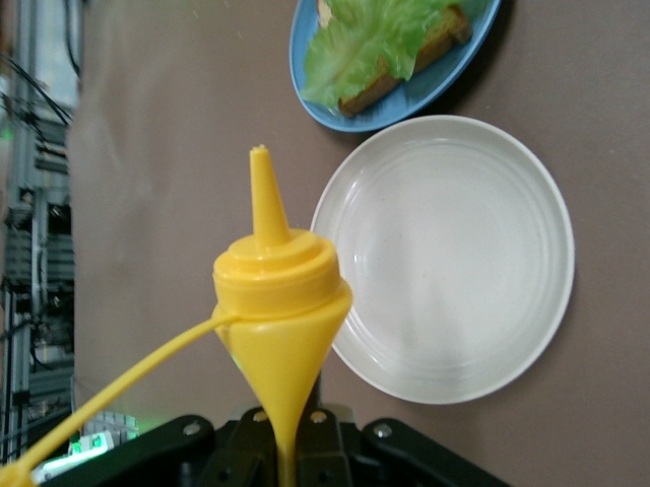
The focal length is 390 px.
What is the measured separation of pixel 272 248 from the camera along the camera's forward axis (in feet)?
0.37

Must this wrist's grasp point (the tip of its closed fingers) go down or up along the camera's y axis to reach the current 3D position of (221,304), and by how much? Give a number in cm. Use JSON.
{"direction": "up", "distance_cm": 4.3}

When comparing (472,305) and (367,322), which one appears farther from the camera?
(367,322)

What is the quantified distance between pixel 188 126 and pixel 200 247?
6.81 inches

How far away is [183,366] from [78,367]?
1.232 ft

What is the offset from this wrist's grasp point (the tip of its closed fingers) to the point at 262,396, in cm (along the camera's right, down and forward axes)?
(-0.8, -1.6, -5.1)

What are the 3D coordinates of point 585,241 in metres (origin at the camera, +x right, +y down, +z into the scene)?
(0.153, -0.002, 0.231)

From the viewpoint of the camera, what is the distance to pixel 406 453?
9.9 centimetres

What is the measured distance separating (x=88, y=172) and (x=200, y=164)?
1.319 feet

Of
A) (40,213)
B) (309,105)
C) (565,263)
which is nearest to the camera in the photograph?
(565,263)

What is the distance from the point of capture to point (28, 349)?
122.3 cm

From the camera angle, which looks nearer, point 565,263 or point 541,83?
point 565,263

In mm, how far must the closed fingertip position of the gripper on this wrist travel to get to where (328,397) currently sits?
199

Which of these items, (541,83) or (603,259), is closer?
(603,259)

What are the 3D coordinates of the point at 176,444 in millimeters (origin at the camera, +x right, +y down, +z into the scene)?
(-40, 52, 102)

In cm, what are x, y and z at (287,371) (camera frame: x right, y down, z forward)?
(-1.1, 3.6, 11.0)

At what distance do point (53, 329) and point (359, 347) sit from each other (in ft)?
4.51

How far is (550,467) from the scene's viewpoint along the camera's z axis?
0.23 meters

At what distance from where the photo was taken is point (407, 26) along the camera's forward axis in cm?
28.0

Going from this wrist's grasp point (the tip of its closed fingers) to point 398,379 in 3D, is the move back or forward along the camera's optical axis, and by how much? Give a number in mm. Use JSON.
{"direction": "forward", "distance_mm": 119}

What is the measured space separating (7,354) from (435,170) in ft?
4.66

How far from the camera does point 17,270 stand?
126.3 centimetres

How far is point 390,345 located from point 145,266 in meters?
0.43

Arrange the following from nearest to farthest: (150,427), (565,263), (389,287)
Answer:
1. (565,263)
2. (389,287)
3. (150,427)

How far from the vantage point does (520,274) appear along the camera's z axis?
248 mm

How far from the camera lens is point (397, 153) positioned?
0.987 feet

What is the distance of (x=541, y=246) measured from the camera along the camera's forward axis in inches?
9.34
